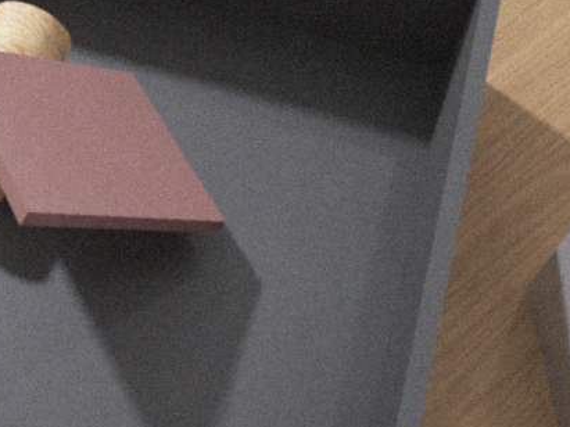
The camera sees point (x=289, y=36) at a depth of nineteen inches.
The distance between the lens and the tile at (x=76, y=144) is fifteen inches.
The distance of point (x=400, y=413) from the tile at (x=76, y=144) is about six inches.
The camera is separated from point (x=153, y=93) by eighteen inches.
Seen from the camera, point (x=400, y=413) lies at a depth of thirteen inches.
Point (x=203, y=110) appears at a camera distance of eighteen inches.
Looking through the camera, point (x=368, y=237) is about seventeen inches away.
